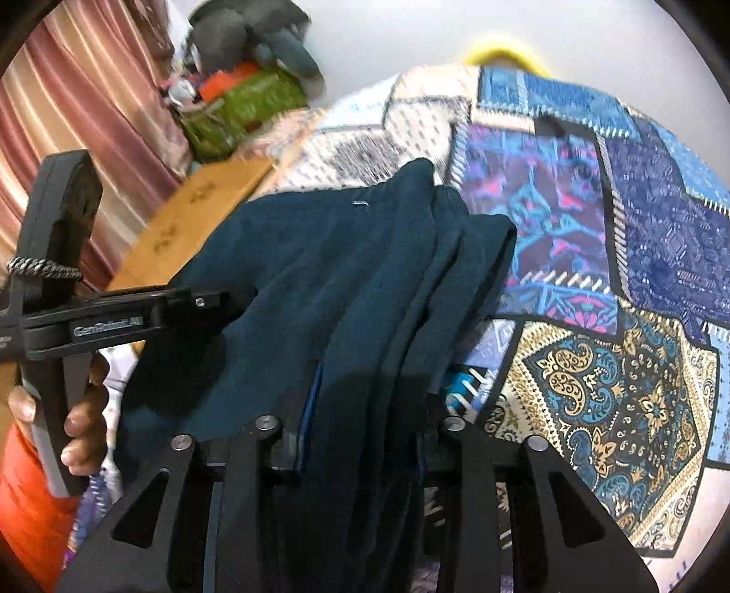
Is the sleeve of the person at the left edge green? No, the sleeve is bright orange.
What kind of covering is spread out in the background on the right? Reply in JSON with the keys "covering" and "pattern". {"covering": "fabric", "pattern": "patchwork of paisley and other prints"}
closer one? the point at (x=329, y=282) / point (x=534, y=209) The point at (x=329, y=282).
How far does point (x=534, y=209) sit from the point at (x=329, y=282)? About 247mm.
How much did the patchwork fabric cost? The photo can't tell me what the patchwork fabric cost.
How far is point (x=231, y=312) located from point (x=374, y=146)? About 304mm.
